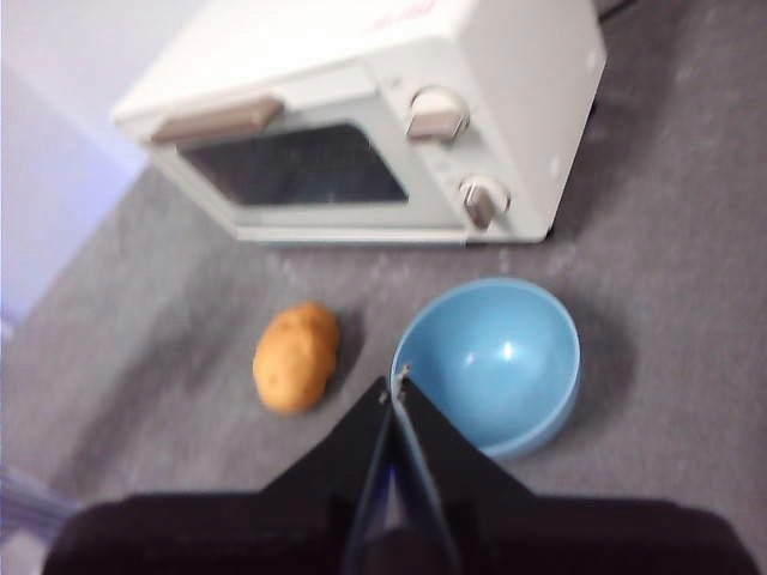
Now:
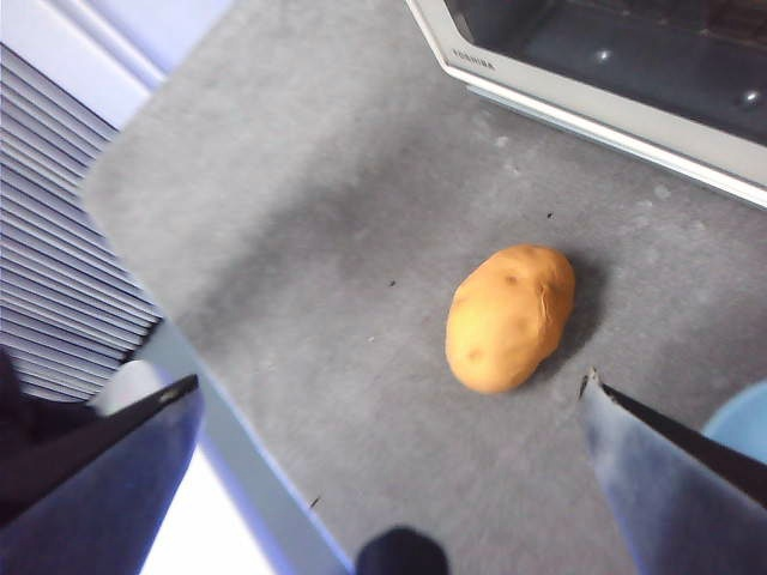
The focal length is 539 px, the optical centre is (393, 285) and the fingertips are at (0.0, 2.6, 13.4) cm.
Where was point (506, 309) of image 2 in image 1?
[284, 343]
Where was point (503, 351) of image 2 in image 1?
[289, 370]
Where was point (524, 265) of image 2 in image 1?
[293, 315]
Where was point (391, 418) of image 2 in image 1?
[236, 471]
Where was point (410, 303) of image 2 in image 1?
[239, 387]
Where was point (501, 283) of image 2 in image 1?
[280, 330]
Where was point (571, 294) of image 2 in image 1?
[334, 329]
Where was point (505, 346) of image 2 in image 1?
[289, 366]
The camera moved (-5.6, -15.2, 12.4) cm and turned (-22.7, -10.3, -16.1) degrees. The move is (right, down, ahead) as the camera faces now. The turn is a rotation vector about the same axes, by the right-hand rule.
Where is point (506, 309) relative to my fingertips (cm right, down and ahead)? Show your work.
Match in image 1: (284, 343)
Lens distortion: small
Corrected for the turn = (284, 343) rotated by (22.7, 10.3, 16.1) degrees = (398, 108)
Shift in y = 108 - 309 = -201 px
Pixels from centre = 108 - 285 = -177 px
Depth = (focal length · move down - pixels from centre · move ahead) / shift = (539 · (-15.2) - (-177) · 12.4) / (-201) = (-8192.8 - (-2194.8)) / (-201) = -5998 / (-201) = 29.8 cm
Right of the camera = (x - centre x) · depth / focal length = (506 - 393) · 29.8 / 539 = 6.2 cm
Down from the camera = (y - centre y) · depth / focal length = (309 - 285) · 29.8 / 539 = 1.3 cm
From the fingertips = (right, down, depth) - fingertips = (6.2, 1.3, 29.8) - (0.0, 2.6, 13.4) = (6.2, -1.3, 16.4) cm
Between the fingers? no
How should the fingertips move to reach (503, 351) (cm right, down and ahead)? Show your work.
Match in image 1: (289, 370)
Lens distortion: small
Corrected for the turn = (289, 370) rotated by (22.7, 10.3, 16.1) degrees = (397, 137)
Shift in y = 137 - 351 = -214 px
Pixels from centre = 137 - 285 = -148 px
Depth = (focal length · move down - pixels from centre · move ahead) / shift = (539 · (-15.2) - (-148) · 12.4) / (-214) = (-8192.8 - (-1835.2)) / (-214) = -6357.6 / (-214) = 29.7 cm
Right of the camera = (x - centre x) · depth / focal length = (503 - 393) · 29.7 / 539 = 6.1 cm
Down from the camera = (y - centre y) · depth / focal length = (351 - 285) · 29.7 / 539 = 3.6 cm
From the fingertips = (right, down, depth) - fingertips = (6.1, 3.6, 29.7) - (0.0, 2.6, 13.4) = (6.1, 1.0, 16.3) cm
Between the fingers? no
